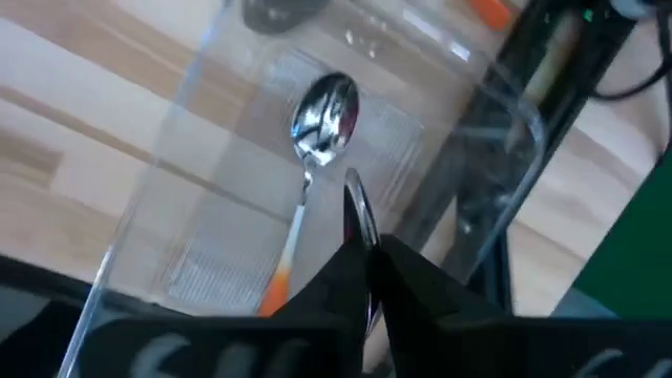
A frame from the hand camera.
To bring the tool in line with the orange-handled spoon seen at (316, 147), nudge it left.
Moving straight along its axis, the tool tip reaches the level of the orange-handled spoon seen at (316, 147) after 132mm.
